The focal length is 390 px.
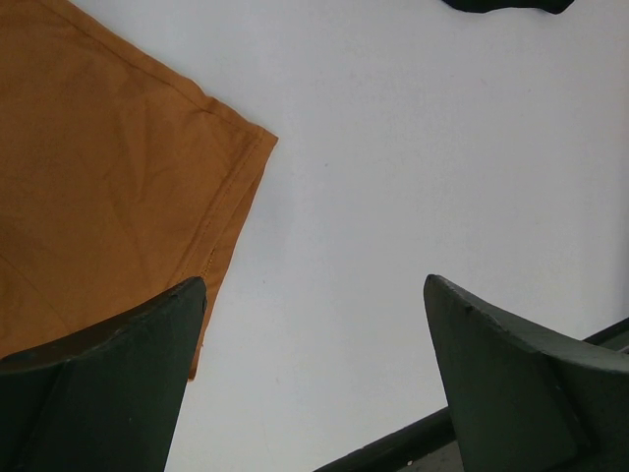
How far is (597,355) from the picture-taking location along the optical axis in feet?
0.240

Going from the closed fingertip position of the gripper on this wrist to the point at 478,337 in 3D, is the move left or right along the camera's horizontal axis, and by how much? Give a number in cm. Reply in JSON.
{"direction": "right", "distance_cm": 4.4}

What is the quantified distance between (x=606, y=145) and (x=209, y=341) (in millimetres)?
437

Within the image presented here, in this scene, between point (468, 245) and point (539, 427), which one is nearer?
point (539, 427)

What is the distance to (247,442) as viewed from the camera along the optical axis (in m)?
0.289

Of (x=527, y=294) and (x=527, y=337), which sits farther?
(x=527, y=294)

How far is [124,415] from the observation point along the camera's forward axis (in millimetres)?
87

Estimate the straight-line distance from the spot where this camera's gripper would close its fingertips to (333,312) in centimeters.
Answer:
15.4

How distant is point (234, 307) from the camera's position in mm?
263

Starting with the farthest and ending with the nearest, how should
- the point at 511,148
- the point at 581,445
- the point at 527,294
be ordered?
the point at 527,294
the point at 511,148
the point at 581,445

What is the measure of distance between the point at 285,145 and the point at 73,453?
21.2cm

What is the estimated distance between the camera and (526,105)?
0.341 meters

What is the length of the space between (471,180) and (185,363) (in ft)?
0.935

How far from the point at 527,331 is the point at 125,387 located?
94 mm

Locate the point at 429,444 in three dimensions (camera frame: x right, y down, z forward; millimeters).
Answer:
(111, 204, 378)

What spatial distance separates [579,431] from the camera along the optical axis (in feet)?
0.207

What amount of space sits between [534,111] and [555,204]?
9.9 centimetres

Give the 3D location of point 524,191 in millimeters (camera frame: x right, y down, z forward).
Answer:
(195, -45, 361)

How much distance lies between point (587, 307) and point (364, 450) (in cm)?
31.2

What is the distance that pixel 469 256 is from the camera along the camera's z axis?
34.7cm

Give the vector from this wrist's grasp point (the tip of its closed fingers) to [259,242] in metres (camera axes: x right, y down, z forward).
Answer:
(-0.037, -0.016, 0.112)

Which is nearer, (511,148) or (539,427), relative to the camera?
(539,427)

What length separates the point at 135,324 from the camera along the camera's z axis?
0.096m

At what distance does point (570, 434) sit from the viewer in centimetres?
6.5

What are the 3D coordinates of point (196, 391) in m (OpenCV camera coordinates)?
(-0.084, 0.105, 0.263)

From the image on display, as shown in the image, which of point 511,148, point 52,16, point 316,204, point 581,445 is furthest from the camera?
point 511,148

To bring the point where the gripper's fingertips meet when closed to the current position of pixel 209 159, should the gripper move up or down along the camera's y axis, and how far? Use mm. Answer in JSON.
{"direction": "up", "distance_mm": 67}
